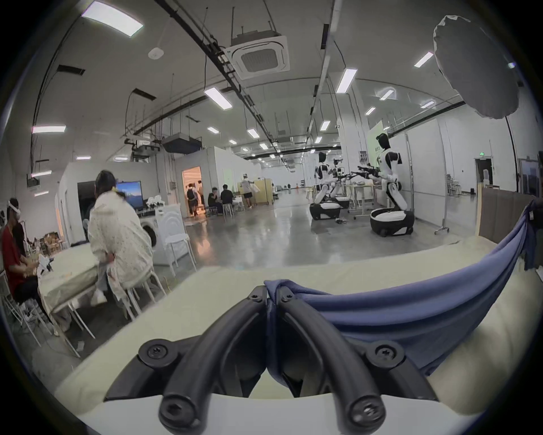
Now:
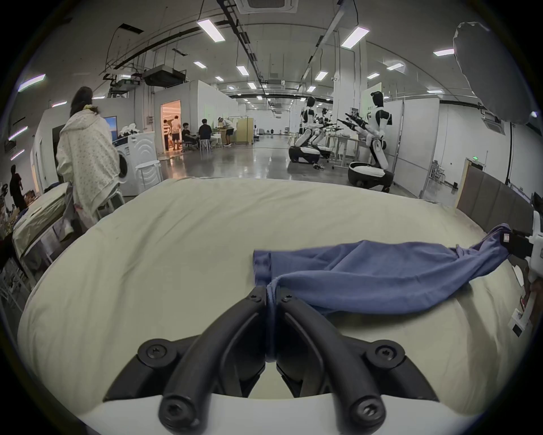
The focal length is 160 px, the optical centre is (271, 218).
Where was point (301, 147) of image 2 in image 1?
[321, 203]
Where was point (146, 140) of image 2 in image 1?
[173, 212]
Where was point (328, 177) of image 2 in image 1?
[352, 231]
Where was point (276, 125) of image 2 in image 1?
[292, 179]
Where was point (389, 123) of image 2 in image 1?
[400, 162]
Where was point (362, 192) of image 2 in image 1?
[389, 263]
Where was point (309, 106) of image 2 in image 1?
[321, 162]
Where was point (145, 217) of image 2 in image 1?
[194, 321]
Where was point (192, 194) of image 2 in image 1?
[233, 294]
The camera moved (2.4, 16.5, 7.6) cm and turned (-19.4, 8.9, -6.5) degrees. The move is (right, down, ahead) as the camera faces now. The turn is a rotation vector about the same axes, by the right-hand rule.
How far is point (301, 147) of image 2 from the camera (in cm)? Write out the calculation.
In image 1: (321, 203)
Lens distortion: small
Corrected for the turn = (321, 203) rotated by (19.4, -8.9, 6.5) degrees = (302, 151)
Shift in y = 151 − 147 = 4 px, too small to triangulate
Depth by eye ≈ 341.6 cm
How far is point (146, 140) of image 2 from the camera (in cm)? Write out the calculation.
In image 1: (173, 212)
Lens distortion: too large to triangulate
Depth by eye ≈ 165.2 cm
